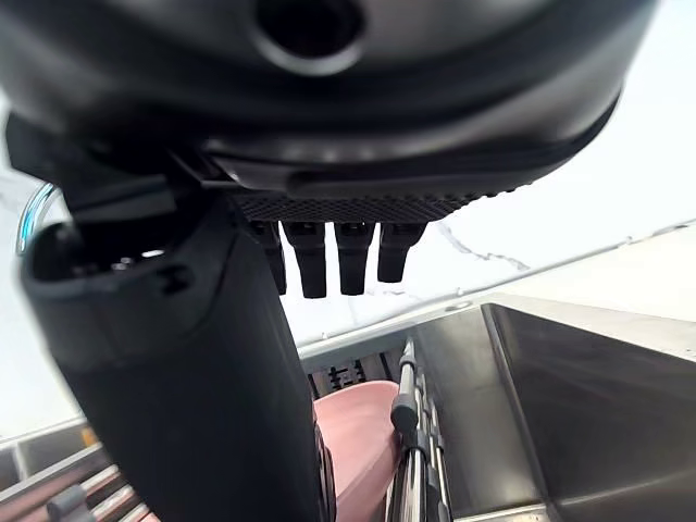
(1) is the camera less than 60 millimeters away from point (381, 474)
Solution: Nope.
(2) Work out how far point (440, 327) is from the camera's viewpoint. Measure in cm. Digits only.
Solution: 34.3
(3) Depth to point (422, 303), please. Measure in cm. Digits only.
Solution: 51.4
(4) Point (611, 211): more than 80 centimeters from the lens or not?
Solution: Nope.
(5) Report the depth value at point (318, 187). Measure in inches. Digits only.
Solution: 2.3
